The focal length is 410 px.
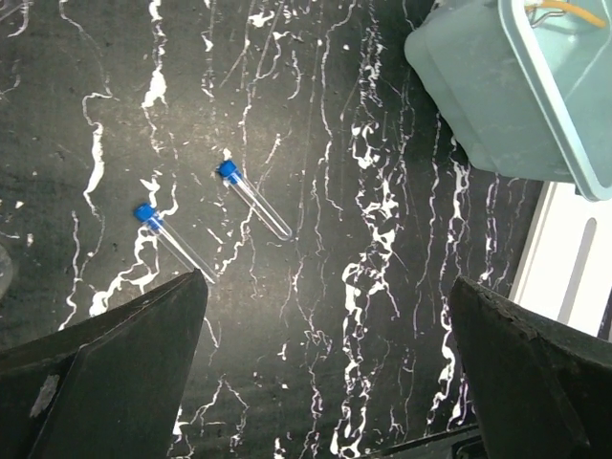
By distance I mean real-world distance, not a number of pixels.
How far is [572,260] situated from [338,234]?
14.67 inches

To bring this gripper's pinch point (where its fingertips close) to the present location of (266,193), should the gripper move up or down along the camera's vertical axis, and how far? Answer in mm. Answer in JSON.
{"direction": "up", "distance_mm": 50}

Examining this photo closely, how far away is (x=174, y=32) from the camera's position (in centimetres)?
30.7

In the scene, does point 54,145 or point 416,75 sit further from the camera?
point 416,75

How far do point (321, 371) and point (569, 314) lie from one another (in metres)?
0.39

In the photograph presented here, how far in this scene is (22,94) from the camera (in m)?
0.27

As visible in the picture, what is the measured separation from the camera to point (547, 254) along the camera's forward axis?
1.715 ft

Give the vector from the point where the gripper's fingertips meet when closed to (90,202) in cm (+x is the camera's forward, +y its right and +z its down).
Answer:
(14.9, -15.8, -3.8)

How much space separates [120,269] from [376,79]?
0.904ft

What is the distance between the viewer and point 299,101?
357 mm

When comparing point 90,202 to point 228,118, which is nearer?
point 90,202

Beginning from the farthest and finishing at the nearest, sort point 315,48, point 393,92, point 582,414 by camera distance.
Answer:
point 393,92 > point 315,48 > point 582,414

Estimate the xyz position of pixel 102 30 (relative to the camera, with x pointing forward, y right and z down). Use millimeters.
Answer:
(287, -137, -135)

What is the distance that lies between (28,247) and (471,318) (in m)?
0.29

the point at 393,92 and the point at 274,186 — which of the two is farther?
the point at 393,92

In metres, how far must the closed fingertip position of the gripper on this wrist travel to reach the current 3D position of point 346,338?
0.28

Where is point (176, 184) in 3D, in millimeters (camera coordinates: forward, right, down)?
(322, -98, -35)

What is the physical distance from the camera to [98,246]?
305mm

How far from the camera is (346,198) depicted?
1.283 feet

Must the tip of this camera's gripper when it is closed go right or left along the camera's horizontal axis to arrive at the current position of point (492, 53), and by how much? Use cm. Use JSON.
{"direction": "right", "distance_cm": 13.2}

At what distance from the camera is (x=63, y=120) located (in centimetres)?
28.5

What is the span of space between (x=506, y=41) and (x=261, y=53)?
0.18 meters

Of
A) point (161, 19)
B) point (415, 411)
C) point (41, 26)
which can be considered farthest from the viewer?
point (415, 411)

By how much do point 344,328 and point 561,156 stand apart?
9.77 inches

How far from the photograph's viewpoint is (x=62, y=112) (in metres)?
0.28

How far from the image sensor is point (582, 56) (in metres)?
0.48

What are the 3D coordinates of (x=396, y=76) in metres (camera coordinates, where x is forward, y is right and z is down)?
(0.397, 0.088, -0.149)
